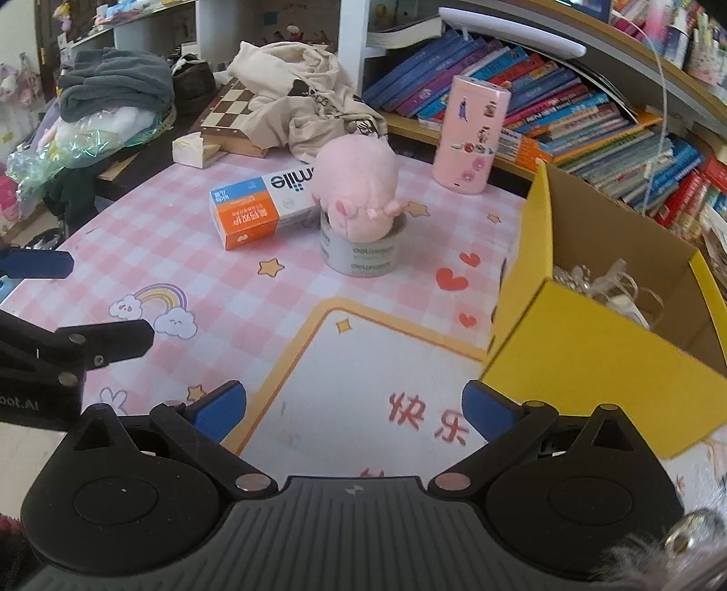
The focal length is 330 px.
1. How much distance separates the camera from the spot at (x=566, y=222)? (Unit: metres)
0.319 metres
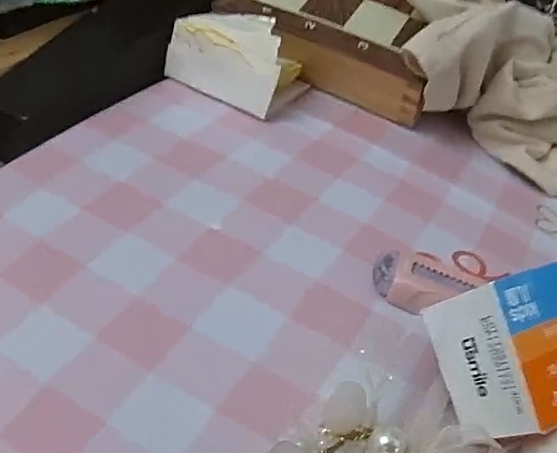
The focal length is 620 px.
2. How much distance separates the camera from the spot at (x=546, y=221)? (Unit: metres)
0.344 metres
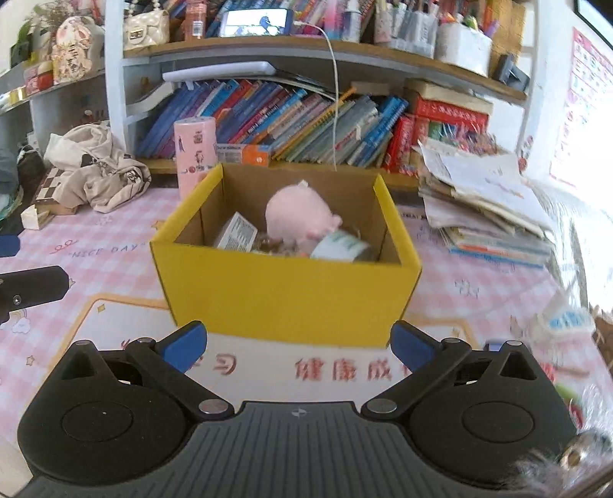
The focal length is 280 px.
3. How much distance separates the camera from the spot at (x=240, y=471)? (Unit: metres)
0.038 metres
